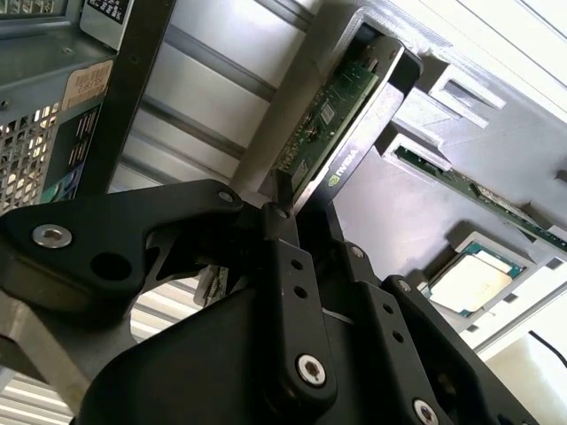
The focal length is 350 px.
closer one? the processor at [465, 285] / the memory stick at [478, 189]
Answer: The memory stick
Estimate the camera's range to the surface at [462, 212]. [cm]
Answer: 22.0 centimetres
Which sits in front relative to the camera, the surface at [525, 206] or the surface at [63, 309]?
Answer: The surface at [63, 309]
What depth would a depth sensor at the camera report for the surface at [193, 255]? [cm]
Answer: 10.8 centimetres
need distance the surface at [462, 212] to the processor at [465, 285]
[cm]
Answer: 5.1 centimetres
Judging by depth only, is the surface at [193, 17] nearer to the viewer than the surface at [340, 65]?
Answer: No
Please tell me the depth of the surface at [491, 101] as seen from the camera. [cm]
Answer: 16.6 centimetres
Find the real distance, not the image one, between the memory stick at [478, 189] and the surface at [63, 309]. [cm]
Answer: 20.3 centimetres
